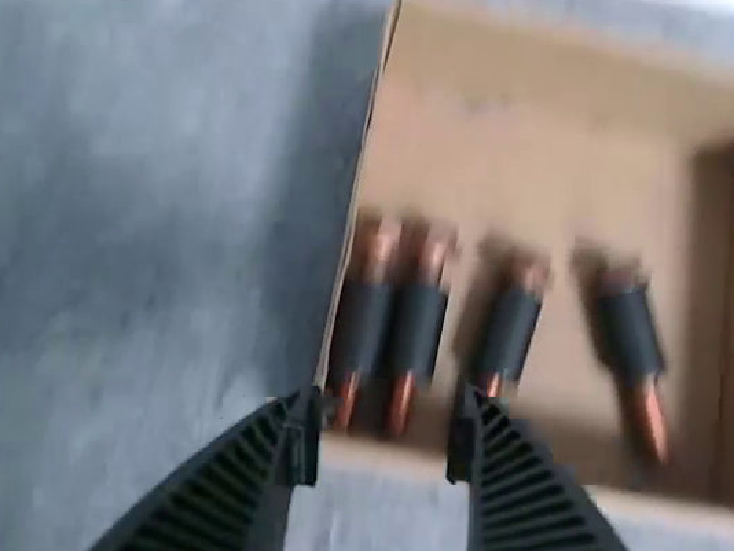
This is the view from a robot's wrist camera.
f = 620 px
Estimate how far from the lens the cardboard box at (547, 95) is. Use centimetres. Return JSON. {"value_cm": 23.5}
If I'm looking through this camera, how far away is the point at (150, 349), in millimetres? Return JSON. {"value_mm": 216}
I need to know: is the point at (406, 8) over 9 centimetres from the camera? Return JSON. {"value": true}
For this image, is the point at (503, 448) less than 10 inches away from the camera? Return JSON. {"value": true}
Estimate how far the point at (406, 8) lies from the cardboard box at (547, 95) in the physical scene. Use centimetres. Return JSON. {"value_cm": 6.6}
